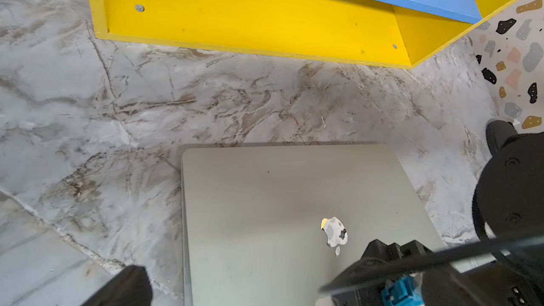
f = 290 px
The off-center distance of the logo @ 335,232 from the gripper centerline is 5.8 centimeters to the right.
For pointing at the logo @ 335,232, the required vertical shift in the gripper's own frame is down.
